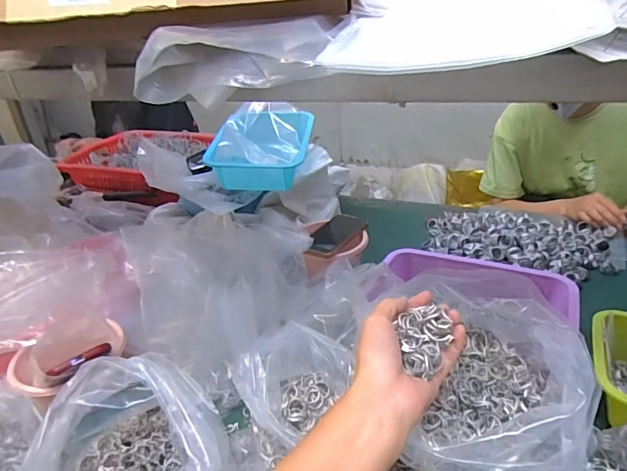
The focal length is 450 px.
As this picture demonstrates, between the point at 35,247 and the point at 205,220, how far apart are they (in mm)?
305

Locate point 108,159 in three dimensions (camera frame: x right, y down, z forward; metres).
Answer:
(-0.600, -0.222, 1.307)

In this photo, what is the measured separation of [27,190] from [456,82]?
0.886 m

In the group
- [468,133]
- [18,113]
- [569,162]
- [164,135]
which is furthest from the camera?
[18,113]

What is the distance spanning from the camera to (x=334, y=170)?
107.3cm

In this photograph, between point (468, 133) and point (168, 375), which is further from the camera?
point (468, 133)

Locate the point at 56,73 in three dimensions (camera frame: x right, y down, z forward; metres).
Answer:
(-0.255, -0.161, 0.442)

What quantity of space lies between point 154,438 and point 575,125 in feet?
3.613

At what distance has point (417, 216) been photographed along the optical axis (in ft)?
3.546

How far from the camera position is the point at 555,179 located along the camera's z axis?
116.0cm

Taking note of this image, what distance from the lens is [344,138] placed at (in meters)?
2.150

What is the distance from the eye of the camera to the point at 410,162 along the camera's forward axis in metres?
2.089

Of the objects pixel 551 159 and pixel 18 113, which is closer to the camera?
pixel 551 159

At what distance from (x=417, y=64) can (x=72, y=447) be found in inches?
21.06

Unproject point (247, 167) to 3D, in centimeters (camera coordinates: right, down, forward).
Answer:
(-12.5, -12.9, 84.8)

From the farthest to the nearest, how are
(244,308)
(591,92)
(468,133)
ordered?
(468,133) → (244,308) → (591,92)

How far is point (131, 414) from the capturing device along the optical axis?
1.673 feet

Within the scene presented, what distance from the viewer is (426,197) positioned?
190.5 centimetres

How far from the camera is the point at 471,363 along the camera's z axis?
1.475ft

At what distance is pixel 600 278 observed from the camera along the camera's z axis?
0.832m

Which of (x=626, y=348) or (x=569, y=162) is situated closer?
(x=626, y=348)

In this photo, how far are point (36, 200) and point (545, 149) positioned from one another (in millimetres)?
1178

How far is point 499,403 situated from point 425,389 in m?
0.118
